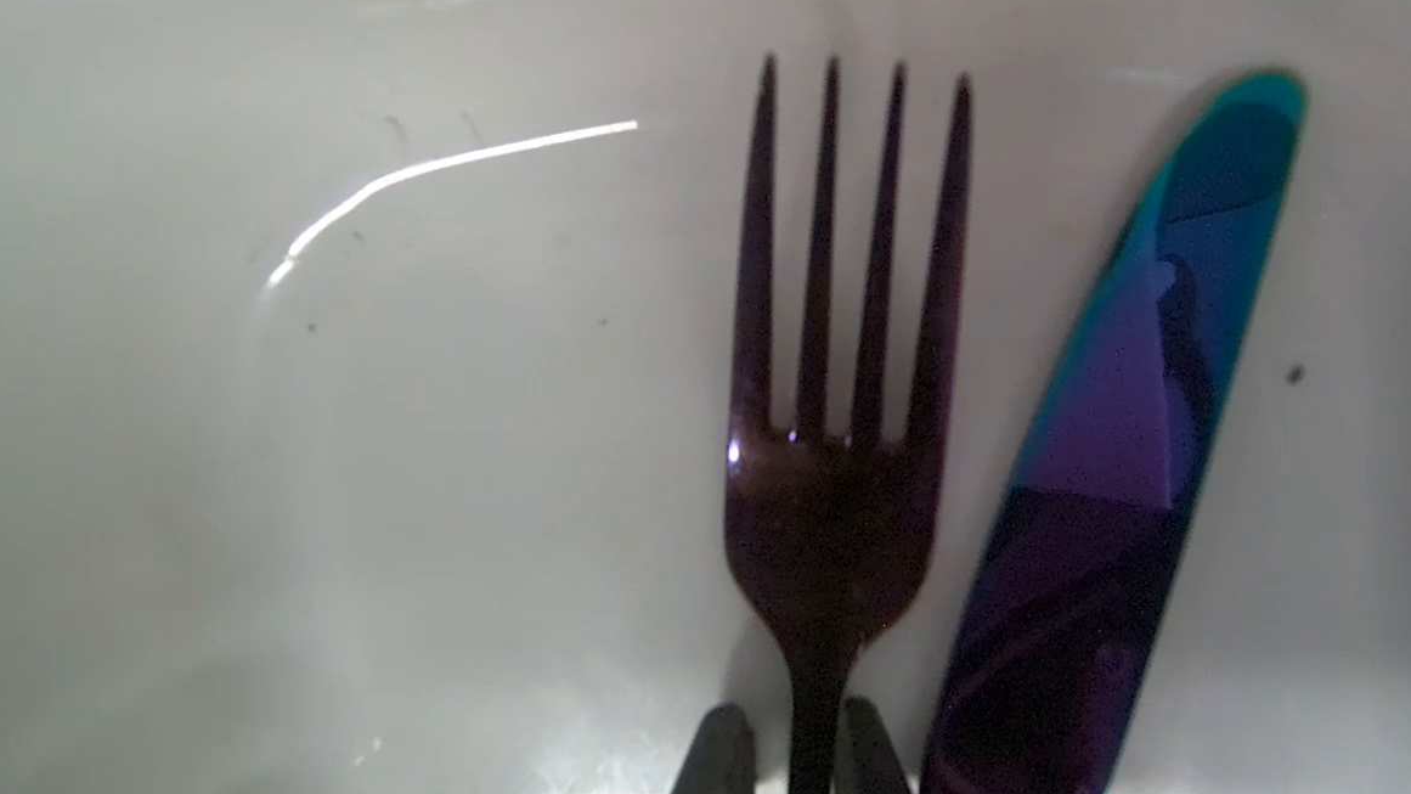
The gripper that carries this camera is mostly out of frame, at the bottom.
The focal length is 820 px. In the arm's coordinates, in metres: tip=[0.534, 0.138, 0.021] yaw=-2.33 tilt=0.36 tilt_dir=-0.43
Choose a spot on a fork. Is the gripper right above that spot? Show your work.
Fork: pixel (827, 502)
Where the gripper would land: (784, 763)
Offset right in the image ≈ 0.005 m
Offset up in the image ≈ 0.031 m
Image right, in the arm's axes = (cos(yaw), sin(yaw)) = (cos(-2.33), sin(-2.33)) = (-0.688, -0.725)
Image up, in the arm's axes = (-sin(yaw), cos(yaw)) = (0.725, -0.688)
Move = offset right × image right + offset up × image up = 0.005 × (-0.688, -0.725) + 0.031 × (0.725, -0.688) = (0.019, -0.025) m
Target = tip + move = (0.534, 0.138) + (0.019, -0.025) = (0.553, 0.113) m
Length of the move = √(0.019² + (-0.025)²) = 0.031 m
Lined up (within 0.02 m)? 0.031 ≥ 0.02, so no
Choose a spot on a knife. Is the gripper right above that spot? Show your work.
Knife: pixel (1070, 593)
Where the gripper would land: (784, 763)
Offset right in the image ≈ 0.032 m
Offset up in the image ≈ 0.022 m
Image right, in the arm's axes = (cos(yaw), sin(yaw)) = (cos(-2.33), sin(-2.33)) = (-0.688, -0.725)
Image up, in the arm's axes = (-sin(yaw), cos(yaw)) = (0.725, -0.688)
Move = offset right × image right + offset up × image up = 0.032 × (-0.688, -0.725) + 0.022 × (0.725, -0.688) = (-0.006, -0.038) m
Target = tip + move = (0.534, 0.138) + (-0.006, -0.038) = (0.528, 0.100) m
Length of the move = √((-0.006)² + (-0.038)²) = 0.038 m
Lined up (within 0.02 m)? 0.038 ≥ 0.02, so no
